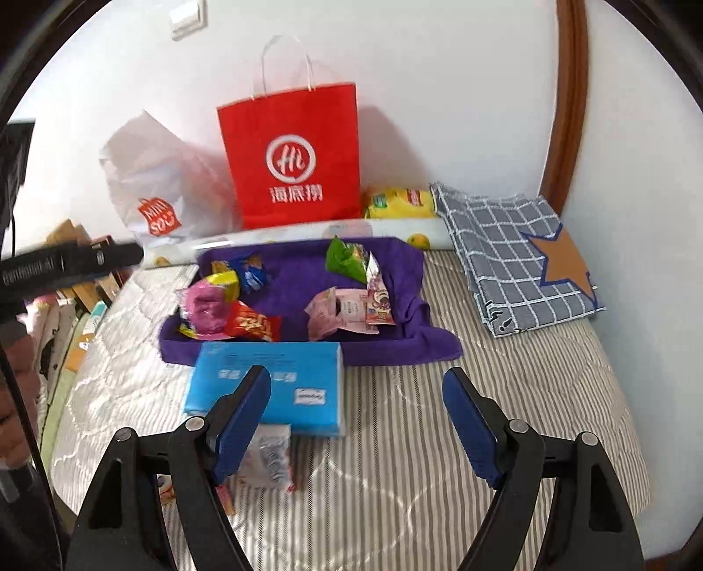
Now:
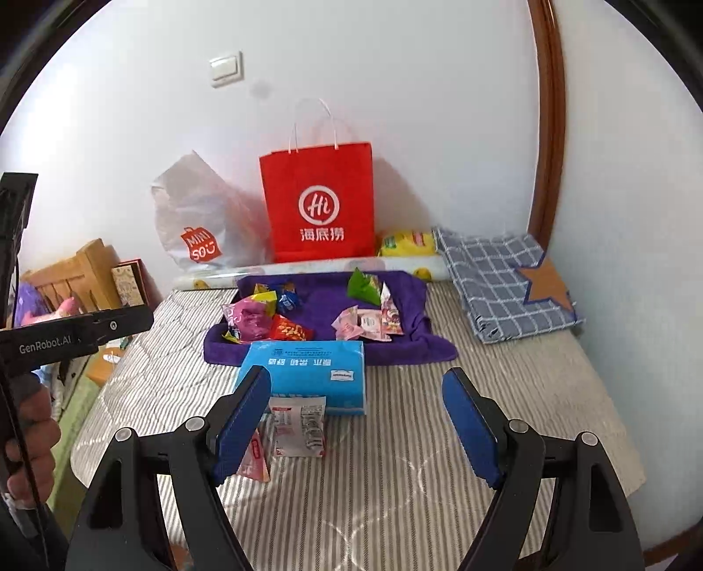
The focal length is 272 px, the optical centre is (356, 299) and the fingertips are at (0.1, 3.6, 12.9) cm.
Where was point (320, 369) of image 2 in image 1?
[282, 387]
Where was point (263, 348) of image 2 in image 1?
[215, 354]
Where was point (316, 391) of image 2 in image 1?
[277, 417]
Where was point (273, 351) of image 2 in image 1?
[226, 358]
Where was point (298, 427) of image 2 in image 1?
[258, 461]
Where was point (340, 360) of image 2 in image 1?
[308, 374]
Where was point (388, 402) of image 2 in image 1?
[373, 417]
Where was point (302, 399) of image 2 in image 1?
[262, 427]
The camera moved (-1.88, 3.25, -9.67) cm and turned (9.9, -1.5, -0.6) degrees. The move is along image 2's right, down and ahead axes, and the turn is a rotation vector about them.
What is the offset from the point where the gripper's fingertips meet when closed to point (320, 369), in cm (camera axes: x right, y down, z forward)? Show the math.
Match in image 1: (282, 387)
Lens distortion: small
Corrected for the turn = (282, 387) rotated by (-9.9, 1.5, 0.6) degrees = (283, 441)
Disparity in y = 441 - 369 = 72 px
Pixels from centre = 441 - 299 = 142 px
Depth = (focal length * move down - pixels from centre * move ahead) / disparity = (272 * 3.25 - 142 * (-9.67)) / 72 = (884 - (-1373.14)) / 72 = 2257.14 / 72 = 31.3 cm
Right of the camera ~ -4.3 cm
Down from the camera ~ 8.3 cm
From the fingertips = (right, down, depth) - fingertips = (-4.3, 8.3, 31.3) - (0.1, 3.6, 12.9) = (-4.4, 4.7, 18.4) cm
If I closed now, would that point be between the fingertips? no
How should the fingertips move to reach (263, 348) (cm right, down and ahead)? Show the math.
Match in image 1: (215, 354)
Lens distortion: large, but it has little effect on this depth
Corrected for the turn = (215, 354) rotated by (-9.9, 1.5, 0.6) degrees = (216, 403)
Disparity in y = 403 - 348 = 55 px
Pixels from centre = 403 - 299 = 104 px
Depth = (focal length * move down - pixels from centre * move ahead) / disparity = (272 * 3.25 - 104 * (-9.67)) / 55 = (884 - (-1005.68)) / 55 = 1889.68 / 55 = 34.4 cm
Right of the camera ~ -12.4 cm
Down from the camera ~ 6.7 cm
From the fingertips = (right, down, depth) - fingertips = (-12.4, 6.7, 34.4) - (0.1, 3.6, 12.9) = (-12.5, 3.1, 21.5) cm
If I closed now, would that point be between the fingertips? no
